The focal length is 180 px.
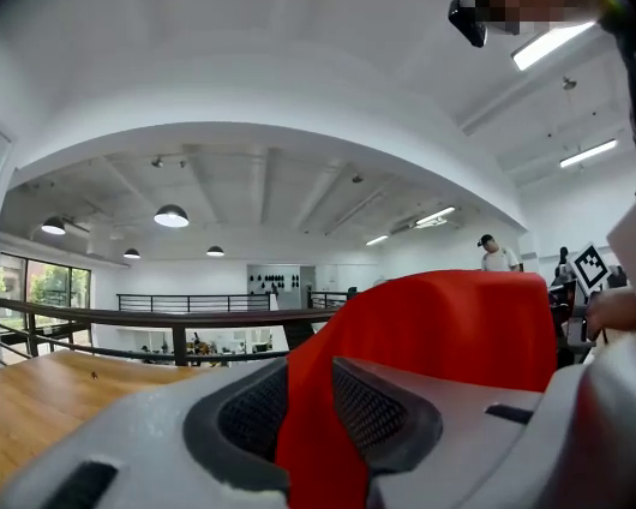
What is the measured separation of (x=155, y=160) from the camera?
2.012 m

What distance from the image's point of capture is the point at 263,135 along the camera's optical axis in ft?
3.831

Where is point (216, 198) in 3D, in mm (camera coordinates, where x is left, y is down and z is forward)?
(2860, -1639, 4653)

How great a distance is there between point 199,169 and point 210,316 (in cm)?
404.2

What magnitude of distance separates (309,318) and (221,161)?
3907mm

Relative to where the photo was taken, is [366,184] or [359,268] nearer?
[366,184]

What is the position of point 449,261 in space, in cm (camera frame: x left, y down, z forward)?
(-411.4, 14.3, 501.9)

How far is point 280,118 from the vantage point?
1143mm

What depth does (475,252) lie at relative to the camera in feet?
14.208

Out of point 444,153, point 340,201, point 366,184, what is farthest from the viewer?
point 340,201

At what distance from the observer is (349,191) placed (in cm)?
483.5

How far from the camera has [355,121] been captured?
140.4 centimetres

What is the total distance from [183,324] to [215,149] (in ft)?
11.714

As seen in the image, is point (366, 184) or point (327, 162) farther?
point (366, 184)

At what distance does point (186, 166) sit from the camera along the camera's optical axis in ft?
10.077

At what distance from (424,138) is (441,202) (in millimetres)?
3891

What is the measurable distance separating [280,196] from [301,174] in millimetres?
1155

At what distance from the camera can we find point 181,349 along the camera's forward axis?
0.735m

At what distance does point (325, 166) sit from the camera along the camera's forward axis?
383.7cm

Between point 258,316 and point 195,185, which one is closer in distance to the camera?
point 258,316

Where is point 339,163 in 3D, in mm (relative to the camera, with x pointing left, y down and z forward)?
(-463, -1964, 3731)

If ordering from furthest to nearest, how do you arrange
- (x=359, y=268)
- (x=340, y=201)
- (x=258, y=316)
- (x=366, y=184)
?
(x=359, y=268), (x=340, y=201), (x=366, y=184), (x=258, y=316)

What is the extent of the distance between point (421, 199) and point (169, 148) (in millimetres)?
6188
